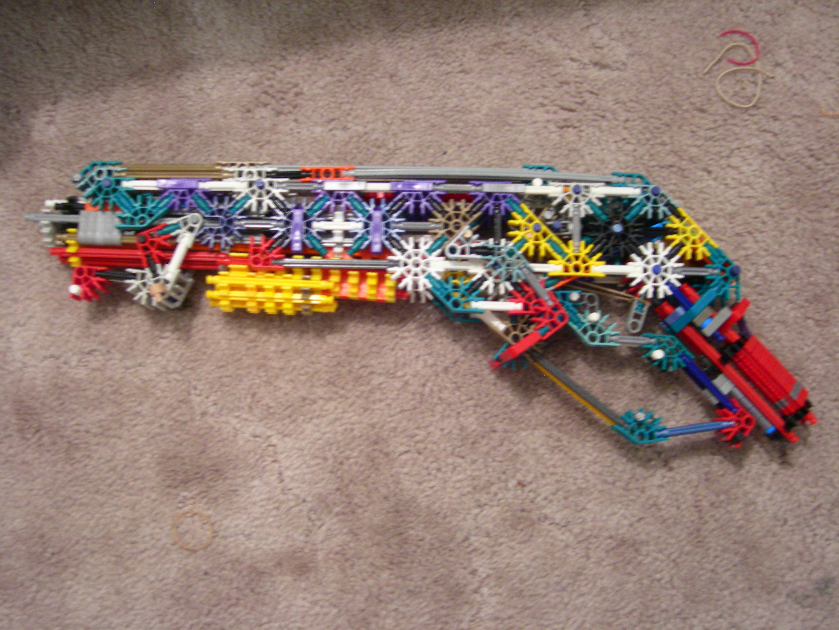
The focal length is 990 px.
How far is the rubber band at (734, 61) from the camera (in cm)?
74.7
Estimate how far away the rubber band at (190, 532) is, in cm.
69.7
